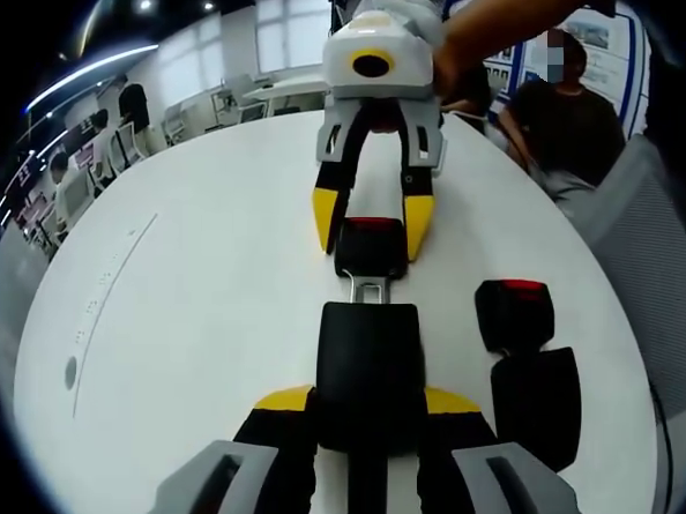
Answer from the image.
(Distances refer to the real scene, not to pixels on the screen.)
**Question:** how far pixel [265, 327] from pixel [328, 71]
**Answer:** 18cm

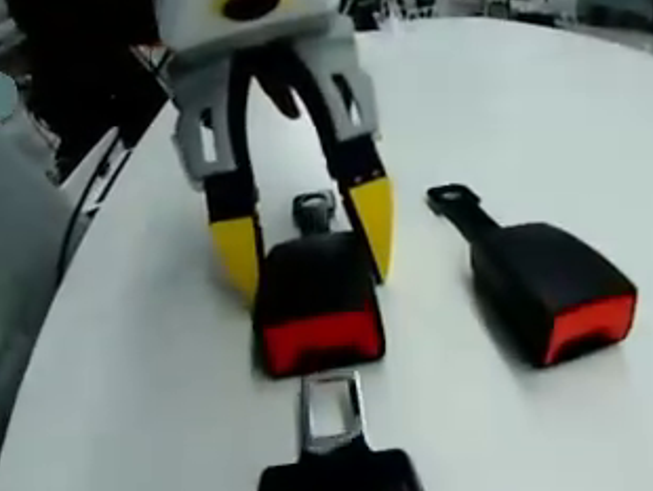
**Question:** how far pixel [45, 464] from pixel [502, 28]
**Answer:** 138cm

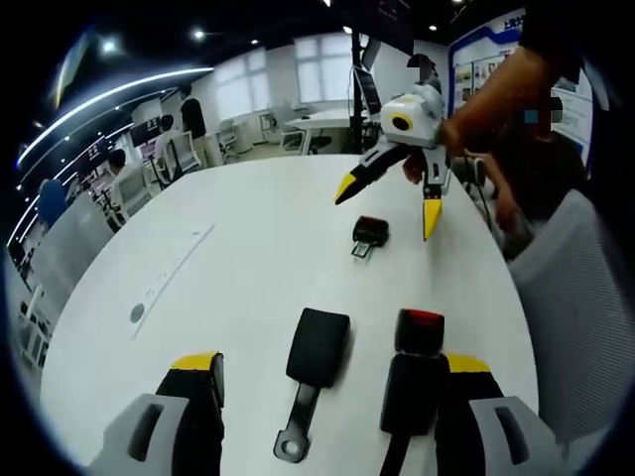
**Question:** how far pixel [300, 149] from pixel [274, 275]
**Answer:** 202cm

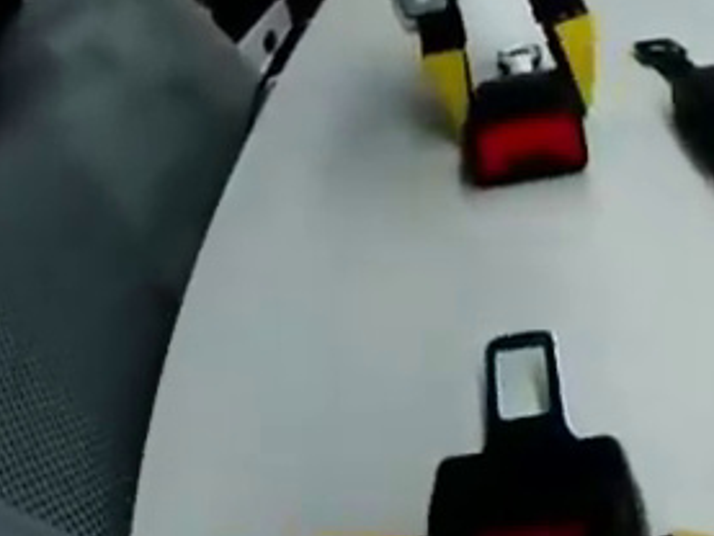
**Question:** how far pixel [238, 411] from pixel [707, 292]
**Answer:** 17cm

